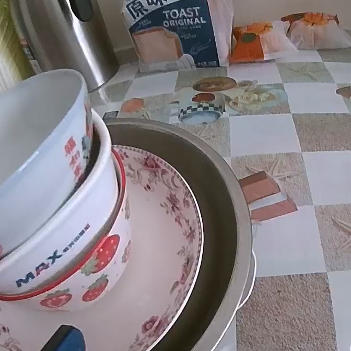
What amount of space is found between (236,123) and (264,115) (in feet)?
0.107

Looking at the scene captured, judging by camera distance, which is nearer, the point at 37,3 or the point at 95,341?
the point at 95,341

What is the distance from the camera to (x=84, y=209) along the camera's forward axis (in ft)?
0.435

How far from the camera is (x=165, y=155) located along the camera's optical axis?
0.240 meters

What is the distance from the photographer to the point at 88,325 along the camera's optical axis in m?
0.186

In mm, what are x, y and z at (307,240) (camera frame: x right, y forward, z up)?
(98, 221, -47)

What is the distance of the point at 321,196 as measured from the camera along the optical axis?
0.805ft

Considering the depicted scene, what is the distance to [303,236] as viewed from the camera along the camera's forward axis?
225 millimetres

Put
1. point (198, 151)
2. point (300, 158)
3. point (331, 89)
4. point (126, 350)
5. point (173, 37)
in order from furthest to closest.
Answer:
point (173, 37) > point (331, 89) > point (300, 158) > point (198, 151) > point (126, 350)

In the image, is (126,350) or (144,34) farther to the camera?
(144,34)

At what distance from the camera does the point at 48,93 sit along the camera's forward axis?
16.5 centimetres

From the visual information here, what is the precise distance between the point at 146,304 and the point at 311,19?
44.5cm

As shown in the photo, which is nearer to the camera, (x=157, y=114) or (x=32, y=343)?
(x=32, y=343)

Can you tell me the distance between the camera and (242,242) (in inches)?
6.86

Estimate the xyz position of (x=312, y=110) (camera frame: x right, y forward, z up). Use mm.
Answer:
(145, 322, 75)

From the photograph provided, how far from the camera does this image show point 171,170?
0.224 metres

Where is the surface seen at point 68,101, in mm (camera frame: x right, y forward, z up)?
(-54, 153, 39)

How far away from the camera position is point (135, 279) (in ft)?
0.665

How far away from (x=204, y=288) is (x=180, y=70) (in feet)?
1.121

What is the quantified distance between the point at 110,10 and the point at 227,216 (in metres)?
0.477

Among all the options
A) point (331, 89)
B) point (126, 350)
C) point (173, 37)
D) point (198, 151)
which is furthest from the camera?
point (173, 37)

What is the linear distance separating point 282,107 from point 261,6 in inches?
10.36

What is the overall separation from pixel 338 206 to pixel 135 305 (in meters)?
0.175
